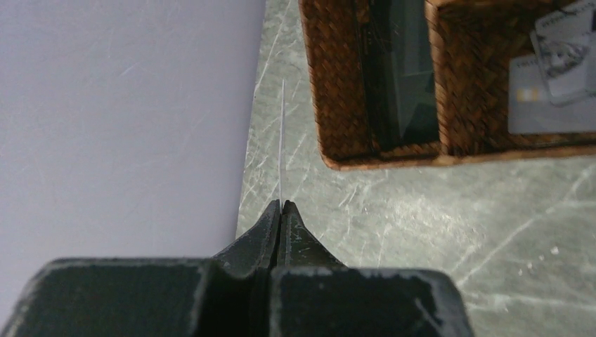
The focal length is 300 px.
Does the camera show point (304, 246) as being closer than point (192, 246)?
Yes

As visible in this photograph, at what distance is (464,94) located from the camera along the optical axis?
208 millimetres

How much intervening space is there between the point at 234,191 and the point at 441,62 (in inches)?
17.15

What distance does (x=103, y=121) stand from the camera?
14.89 inches

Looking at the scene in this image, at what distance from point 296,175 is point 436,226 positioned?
0.649 feet

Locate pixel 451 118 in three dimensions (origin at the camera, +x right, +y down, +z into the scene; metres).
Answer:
(0.098, -0.033, 0.192)

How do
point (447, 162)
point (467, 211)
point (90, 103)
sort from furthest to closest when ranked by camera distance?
point (90, 103), point (467, 211), point (447, 162)

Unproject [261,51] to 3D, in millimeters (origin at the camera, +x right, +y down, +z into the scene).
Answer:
(-53, -175, 447)

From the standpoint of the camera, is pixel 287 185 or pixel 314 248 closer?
pixel 314 248

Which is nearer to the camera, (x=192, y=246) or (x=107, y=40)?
(x=107, y=40)

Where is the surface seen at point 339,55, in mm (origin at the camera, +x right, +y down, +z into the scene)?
(40, -110, 288)

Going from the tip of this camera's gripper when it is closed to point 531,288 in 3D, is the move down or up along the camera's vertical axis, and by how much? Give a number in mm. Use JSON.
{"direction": "down", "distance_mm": 72}

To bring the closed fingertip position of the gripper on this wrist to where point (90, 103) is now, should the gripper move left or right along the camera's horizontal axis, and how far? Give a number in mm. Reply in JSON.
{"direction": "left", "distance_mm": 243}

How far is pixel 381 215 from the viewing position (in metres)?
0.322

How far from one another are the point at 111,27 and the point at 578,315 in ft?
1.652

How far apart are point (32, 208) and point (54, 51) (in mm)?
193

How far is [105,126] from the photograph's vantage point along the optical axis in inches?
15.02

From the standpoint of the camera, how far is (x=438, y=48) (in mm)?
181

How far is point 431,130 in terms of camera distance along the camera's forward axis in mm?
266

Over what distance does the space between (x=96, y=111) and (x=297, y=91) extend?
250 millimetres

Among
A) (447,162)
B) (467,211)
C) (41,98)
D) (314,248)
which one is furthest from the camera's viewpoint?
(41,98)

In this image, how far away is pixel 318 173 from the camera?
38.6 centimetres

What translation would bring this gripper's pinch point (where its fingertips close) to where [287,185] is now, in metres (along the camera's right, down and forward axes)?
(-0.007, 0.005, 0.287)

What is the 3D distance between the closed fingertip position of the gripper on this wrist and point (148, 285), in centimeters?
11.7

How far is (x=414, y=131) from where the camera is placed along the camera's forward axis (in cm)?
27.7

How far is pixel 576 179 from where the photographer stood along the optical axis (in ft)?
0.653

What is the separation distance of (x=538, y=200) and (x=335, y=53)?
0.203m
